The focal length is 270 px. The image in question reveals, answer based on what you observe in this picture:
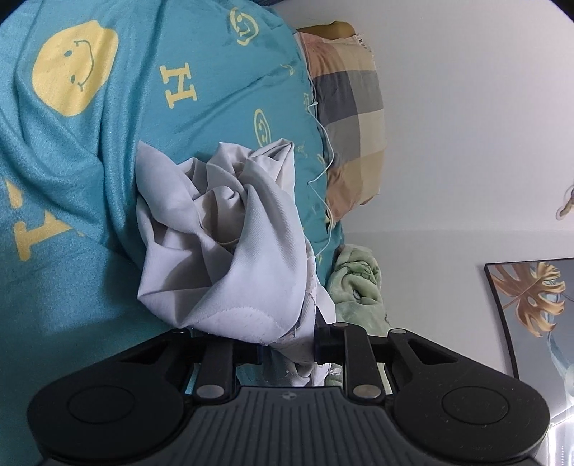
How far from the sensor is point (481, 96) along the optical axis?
2.737ft

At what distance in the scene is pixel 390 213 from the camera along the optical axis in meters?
1.369

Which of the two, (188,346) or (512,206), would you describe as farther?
(512,206)

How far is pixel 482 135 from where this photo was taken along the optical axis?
95.5cm

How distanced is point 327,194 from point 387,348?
34.10 inches

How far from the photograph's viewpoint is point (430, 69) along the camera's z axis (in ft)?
2.743

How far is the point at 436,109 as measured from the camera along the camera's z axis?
37.30 inches

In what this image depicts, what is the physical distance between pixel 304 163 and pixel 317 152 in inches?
6.76

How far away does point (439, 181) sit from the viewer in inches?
46.49

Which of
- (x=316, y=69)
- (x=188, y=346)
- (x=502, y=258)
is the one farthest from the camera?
(x=502, y=258)

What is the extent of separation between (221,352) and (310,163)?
0.636 m

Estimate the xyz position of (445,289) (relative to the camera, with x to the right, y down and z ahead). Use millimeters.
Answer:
(724, 184, 1082)

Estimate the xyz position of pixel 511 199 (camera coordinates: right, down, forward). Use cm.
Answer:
(126.1, -28.4, 111.1)

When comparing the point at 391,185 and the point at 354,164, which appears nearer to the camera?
the point at 354,164

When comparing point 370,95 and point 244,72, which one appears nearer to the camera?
point 244,72

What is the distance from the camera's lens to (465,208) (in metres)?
1.236

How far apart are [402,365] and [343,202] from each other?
96.8cm

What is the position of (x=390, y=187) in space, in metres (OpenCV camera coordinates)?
(0.516, -0.316, 1.268)

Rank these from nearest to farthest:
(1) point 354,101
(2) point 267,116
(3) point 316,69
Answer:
(2) point 267,116 < (3) point 316,69 < (1) point 354,101

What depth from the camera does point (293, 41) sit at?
53.6 cm

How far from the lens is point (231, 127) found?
29.5 cm

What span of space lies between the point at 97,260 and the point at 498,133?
150.3cm

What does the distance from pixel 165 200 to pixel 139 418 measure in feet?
0.340
